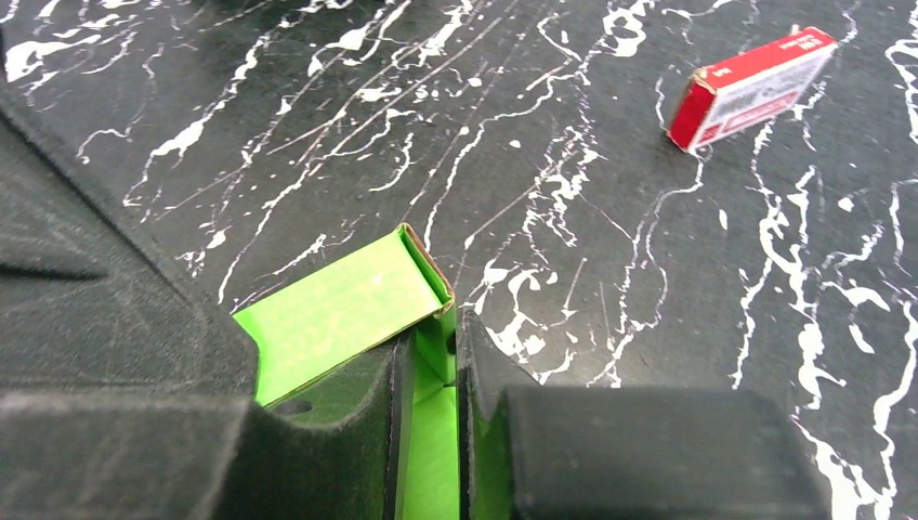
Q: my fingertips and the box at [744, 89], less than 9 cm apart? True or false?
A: False.
